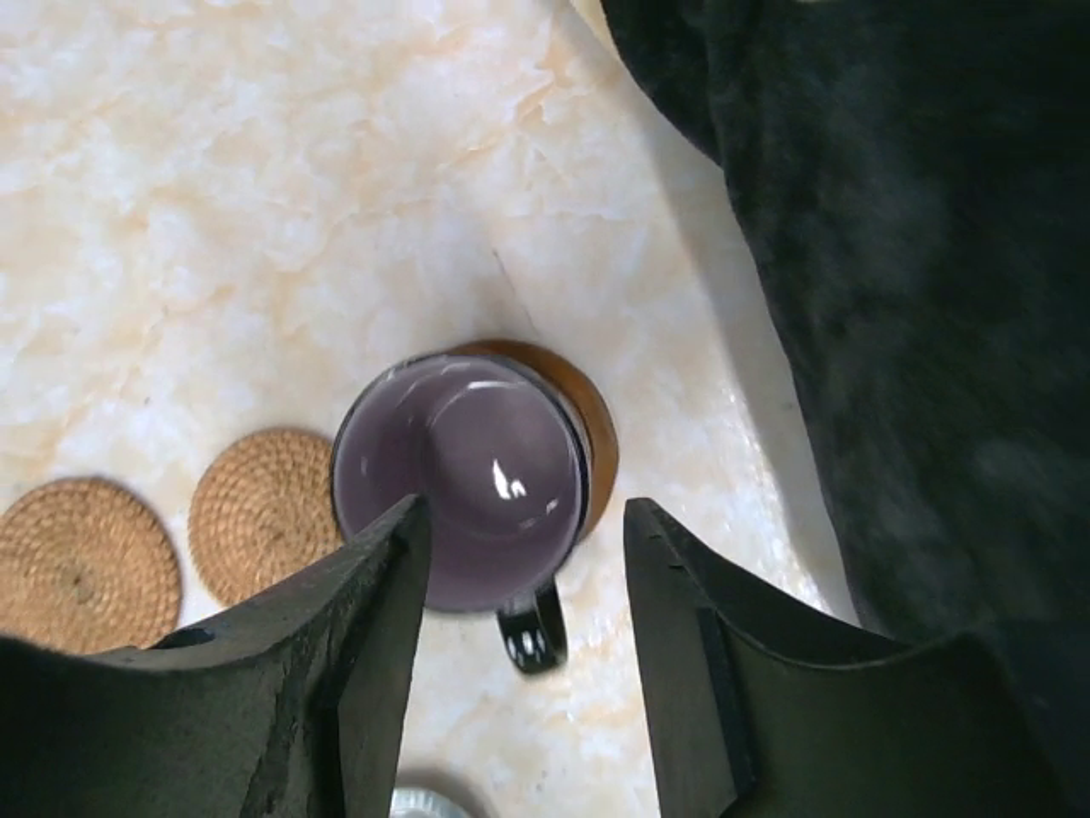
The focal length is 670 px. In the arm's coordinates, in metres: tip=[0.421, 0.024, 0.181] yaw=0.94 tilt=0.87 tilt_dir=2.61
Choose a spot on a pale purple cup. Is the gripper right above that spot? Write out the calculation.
Pale purple cup: pixel (470, 433)
Where the gripper would land: (562, 469)
Error right in the picture: about -0.047 m
Error up in the picture: about 0.010 m
Picture right, in the arm's axes = (cos(yaw), sin(yaw)) = (cos(0.94), sin(0.94)) = (0.590, 0.808)
Picture up, in the arm's axes = (-sin(yaw), cos(yaw)) = (-0.808, 0.590)
Move = error right * picture right + error up * picture up = -0.047 * (0.590, 0.808) + 0.010 * (-0.808, 0.590) = (-0.036, -0.032) m
Target = tip + move = (0.421, 0.024) + (-0.036, -0.032) = (0.385, -0.008) m
Distance to move = sqrt((-0.036)^2 + (-0.032)^2) = 0.048 m
Lined up (within 0.02 m)? 0.048 >= 0.02, so no
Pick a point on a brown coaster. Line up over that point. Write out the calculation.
Brown coaster: pixel (89, 563)
Where the gripper would land: (562, 469)
Error right in the picture: about -0.246 m
Error up in the picture: about -0.058 m
Picture right, in the arm's axes = (cos(yaw), sin(yaw)) = (cos(0.94), sin(0.94)) = (0.590, 0.808)
Picture up, in the arm's axes = (-sin(yaw), cos(yaw)) = (-0.808, 0.590)
Move = error right * picture right + error up * picture up = -0.246 * (0.590, 0.808) + (-0.058) * (-0.808, 0.590) = (-0.098, -0.233) m
Target = tip + move = (0.421, 0.024) + (-0.098, -0.233) = (0.323, -0.209) m
Distance to move = sqrt((-0.098)^2 + (-0.233)^2) = 0.253 m
Lined up already (within 0.02 m)? 0.253 >= 0.02, so no
